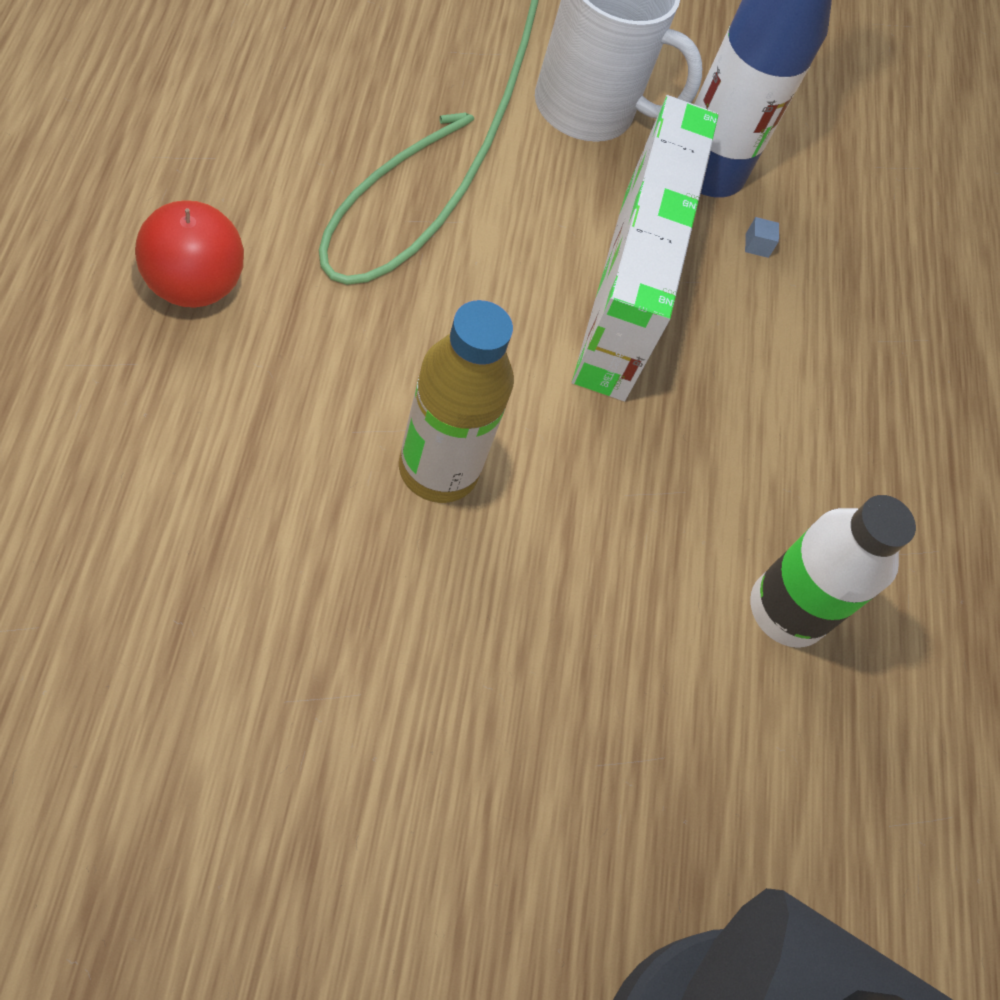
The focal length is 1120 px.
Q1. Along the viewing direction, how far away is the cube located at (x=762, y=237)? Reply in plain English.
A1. Estimated at 80 cm.

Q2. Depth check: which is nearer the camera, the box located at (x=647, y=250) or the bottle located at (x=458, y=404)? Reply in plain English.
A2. The bottle.

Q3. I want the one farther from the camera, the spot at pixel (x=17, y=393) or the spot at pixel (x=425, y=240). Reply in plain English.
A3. It's the spot at pixel (x=425, y=240).

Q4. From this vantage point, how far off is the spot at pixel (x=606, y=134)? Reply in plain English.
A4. Estimated at 84 cm.

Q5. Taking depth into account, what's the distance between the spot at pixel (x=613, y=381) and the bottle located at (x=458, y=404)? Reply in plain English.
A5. Approximately 17 cm.

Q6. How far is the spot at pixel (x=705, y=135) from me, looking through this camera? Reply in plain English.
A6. The spot at pixel (x=705, y=135) sits about 73 cm away.

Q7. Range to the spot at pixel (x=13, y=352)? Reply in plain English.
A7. Approximately 66 cm.

